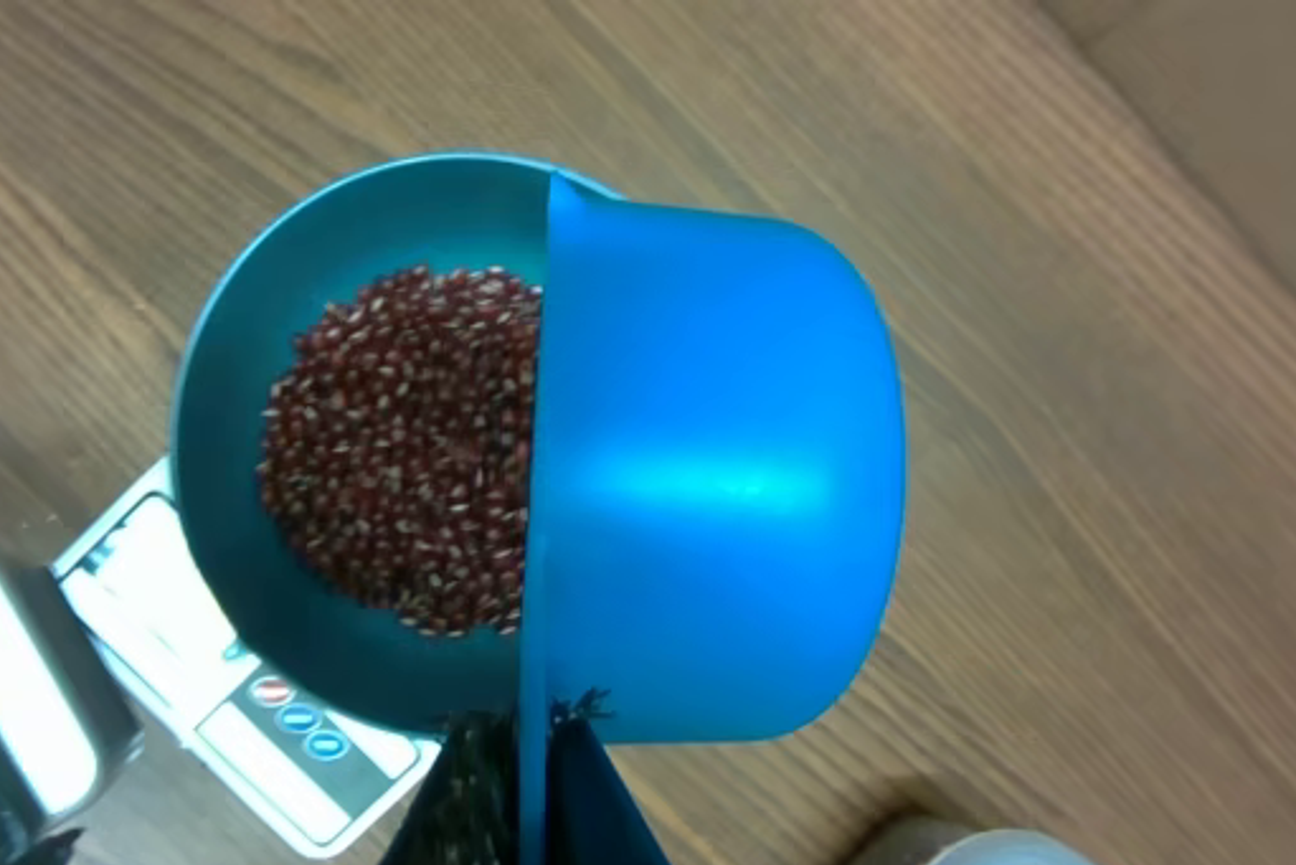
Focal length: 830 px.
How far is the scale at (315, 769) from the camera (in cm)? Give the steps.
Actual size ≈ 15.3 cm
Opposite edges: (96, 523), (378, 818)
Apparent size = √((378 - 96)² + (818 - 523)²) = 408 px
Distance = focal length · actual size / apparent size = 830 · 15.3 / 408 = 31.1 cm
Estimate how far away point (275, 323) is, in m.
0.258
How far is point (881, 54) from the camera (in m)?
0.359
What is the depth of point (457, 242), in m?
0.277
